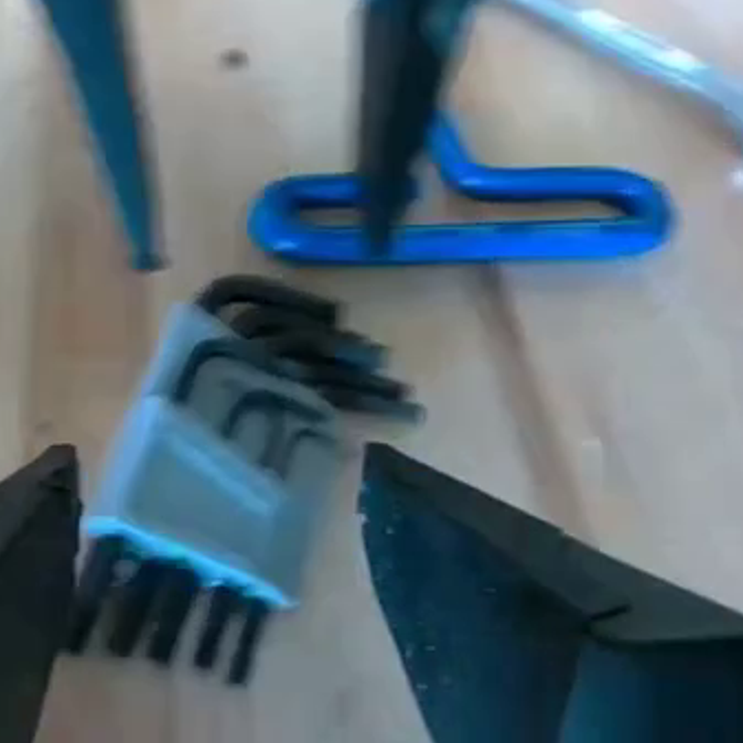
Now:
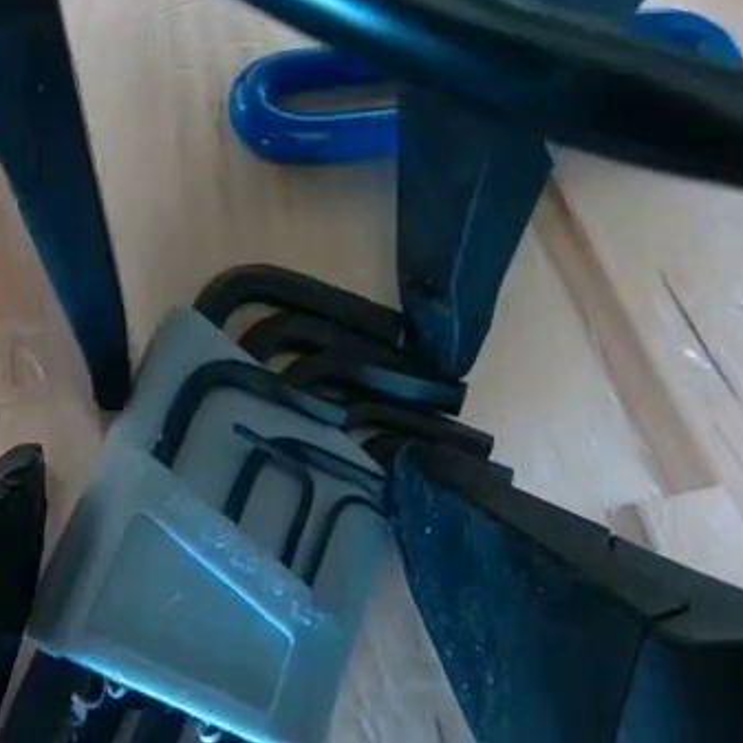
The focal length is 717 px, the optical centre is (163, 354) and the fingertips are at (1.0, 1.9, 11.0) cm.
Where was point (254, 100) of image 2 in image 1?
[264, 214]
